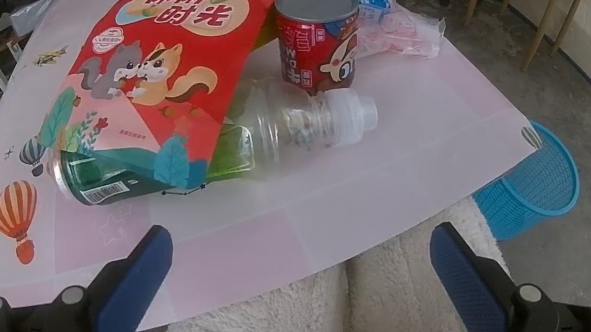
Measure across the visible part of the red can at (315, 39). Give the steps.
Physical size ≈ 5.9 cm
Endpoints: (278, 39), (357, 39)
Apparent size = 357 - 278 = 79 px
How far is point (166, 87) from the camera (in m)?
0.17
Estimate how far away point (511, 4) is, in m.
1.38
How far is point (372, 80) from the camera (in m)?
0.30
